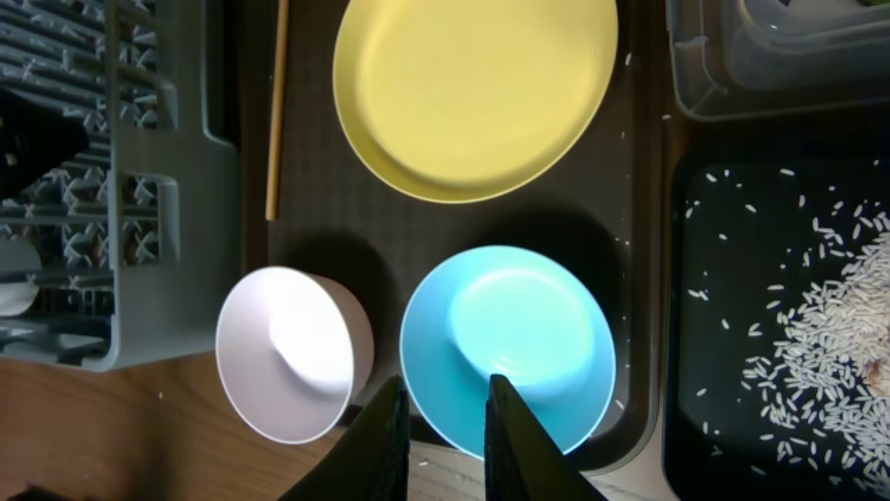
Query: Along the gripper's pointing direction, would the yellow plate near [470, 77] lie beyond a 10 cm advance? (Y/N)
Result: Y
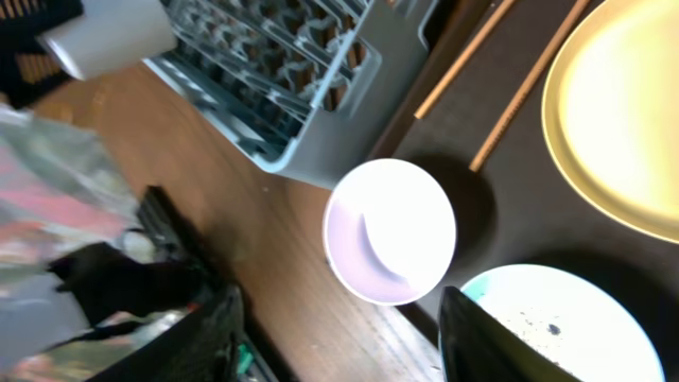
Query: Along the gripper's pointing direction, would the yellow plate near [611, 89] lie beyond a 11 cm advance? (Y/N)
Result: Y
